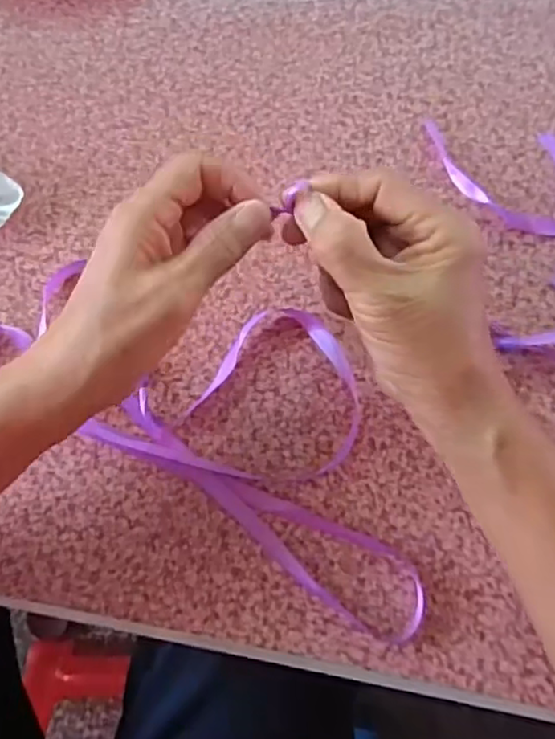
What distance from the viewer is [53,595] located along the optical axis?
13.73 inches

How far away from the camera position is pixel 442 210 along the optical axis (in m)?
0.287

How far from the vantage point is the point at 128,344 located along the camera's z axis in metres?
0.266

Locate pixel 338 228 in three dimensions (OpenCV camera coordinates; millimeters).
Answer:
(26, -63, 277)

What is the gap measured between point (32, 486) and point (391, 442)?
202mm

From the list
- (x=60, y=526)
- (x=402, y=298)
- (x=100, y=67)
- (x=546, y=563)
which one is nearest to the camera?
(x=402, y=298)

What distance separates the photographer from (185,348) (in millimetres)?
380

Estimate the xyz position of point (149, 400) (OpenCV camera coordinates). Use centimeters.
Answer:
(-7.6, 1.6, 37.1)

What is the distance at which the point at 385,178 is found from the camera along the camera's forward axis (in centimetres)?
28.6

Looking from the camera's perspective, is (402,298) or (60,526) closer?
(402,298)

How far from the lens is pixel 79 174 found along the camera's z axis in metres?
0.390

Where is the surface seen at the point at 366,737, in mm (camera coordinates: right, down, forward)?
(105, 479, 1011)

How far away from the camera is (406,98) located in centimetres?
42.6

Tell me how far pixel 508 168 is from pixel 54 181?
29.8 centimetres

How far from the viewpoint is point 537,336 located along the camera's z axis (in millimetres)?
399

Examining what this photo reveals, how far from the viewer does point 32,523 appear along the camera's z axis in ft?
1.157

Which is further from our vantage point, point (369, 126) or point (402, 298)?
point (369, 126)

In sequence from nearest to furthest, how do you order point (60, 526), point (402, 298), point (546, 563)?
point (402, 298)
point (546, 563)
point (60, 526)

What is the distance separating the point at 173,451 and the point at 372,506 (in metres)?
0.111

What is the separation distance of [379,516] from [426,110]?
260 mm

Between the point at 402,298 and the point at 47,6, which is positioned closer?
the point at 402,298

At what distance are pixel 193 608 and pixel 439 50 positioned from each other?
1.274ft
